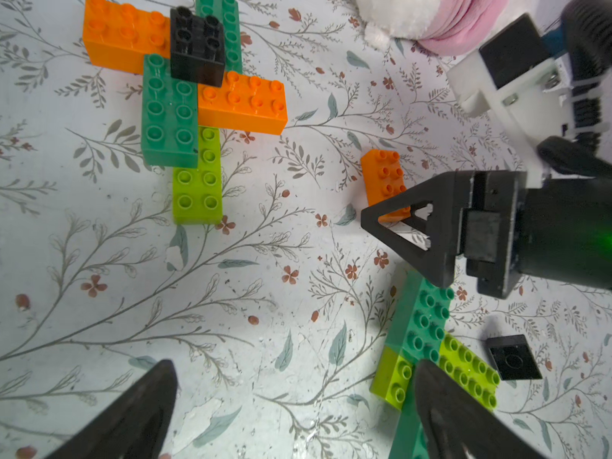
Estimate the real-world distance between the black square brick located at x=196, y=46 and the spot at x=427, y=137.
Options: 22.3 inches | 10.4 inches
10.4 inches
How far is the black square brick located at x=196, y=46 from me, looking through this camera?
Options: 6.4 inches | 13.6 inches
6.4 inches
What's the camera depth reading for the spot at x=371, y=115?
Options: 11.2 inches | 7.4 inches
11.2 inches
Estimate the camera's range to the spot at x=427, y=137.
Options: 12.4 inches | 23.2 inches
12.4 inches
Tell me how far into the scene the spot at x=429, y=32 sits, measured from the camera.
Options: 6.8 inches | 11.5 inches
11.5 inches
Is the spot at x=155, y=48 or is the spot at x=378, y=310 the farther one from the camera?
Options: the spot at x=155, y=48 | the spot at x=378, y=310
the spot at x=378, y=310
